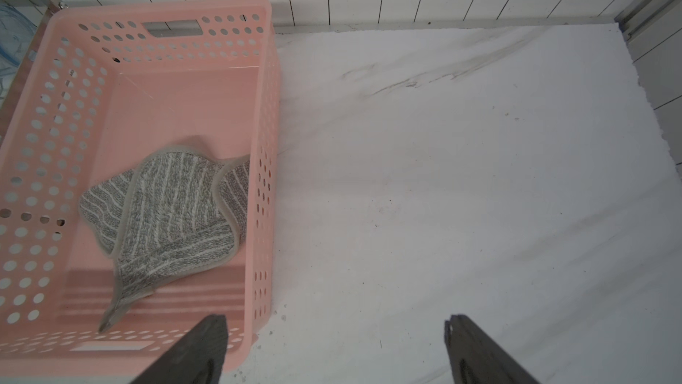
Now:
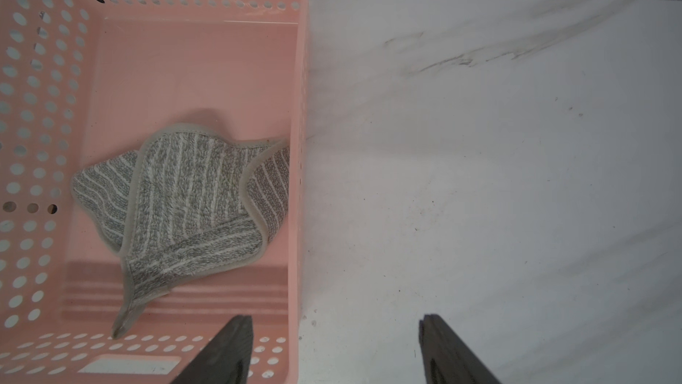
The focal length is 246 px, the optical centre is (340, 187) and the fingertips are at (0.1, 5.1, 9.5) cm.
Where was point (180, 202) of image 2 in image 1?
[166, 209]
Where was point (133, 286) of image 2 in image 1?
[121, 287]
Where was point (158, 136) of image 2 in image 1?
[152, 157]
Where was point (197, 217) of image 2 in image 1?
[180, 221]
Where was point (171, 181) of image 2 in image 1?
[160, 191]
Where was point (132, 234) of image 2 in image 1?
[124, 237]
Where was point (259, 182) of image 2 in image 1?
[230, 185]
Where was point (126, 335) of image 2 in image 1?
[111, 330]
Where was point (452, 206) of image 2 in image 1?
[408, 203]
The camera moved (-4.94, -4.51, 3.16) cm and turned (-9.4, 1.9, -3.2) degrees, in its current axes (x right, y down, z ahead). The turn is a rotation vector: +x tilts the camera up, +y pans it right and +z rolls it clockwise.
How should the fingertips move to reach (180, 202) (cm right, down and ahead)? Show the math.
In image 1: (166, 209)
Lens distortion: small
With the camera's turn undone = (166, 209) rotated by (9.4, -1.9, 3.2) degrees = (153, 158)
Disparity in y = 158 − 202 = -44 px
Pixels from centre = 158 − 187 = -29 px
Depth = (focal length × move down − pixels from centre × move ahead) ÷ disparity = (246 × (-4.51) − (-29) × 3.16) ÷ (-44) = (-1109.46 − (-91.64)) ÷ (-44) = -1017.82 ÷ (-44) = 23.1 cm
Right of the camera = (x − centre x) × depth ÷ focal length = (180 − 340) × 23.1 ÷ 246 = -15.0 cm
Down from the camera = (y − centre y) × depth ÷ focal length = (202 − 187) × 23.1 ÷ 246 = 1.4 cm
Offset = (right, down, depth) − fingertips = (-15.0, 1.4, 23.1) − (0.1, 5.1, 9.5) = (-15.1, -3.7, 13.6) cm
Between the fingers? no
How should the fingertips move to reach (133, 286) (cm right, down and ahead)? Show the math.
In image 1: (121, 287)
Lens distortion: small
With the camera's turn undone = (121, 287) rotated by (9.4, -1.9, 3.2) degrees = (113, 233)
Disparity in y = 233 − 286 = -53 px
Pixels from centre = 233 − 187 = 46 px
Depth = (focal length × move down − pixels from centre × move ahead) ÷ disparity = (246 × (-4.51) − 46 × 3.16) ÷ (-53) = (-1109.46 − 145.36) ÷ (-53) = -1254.82 ÷ (-53) = 23.7 cm
Right of the camera ≈ -20.0 cm
Down from the camera ≈ 9.0 cm
Offset = (right, down, depth) − fingertips = (-20.0, 9.0, 23.7) − (0.1, 5.1, 9.5) = (-20.1, 3.9, 14.2) cm
Between the fingers? no
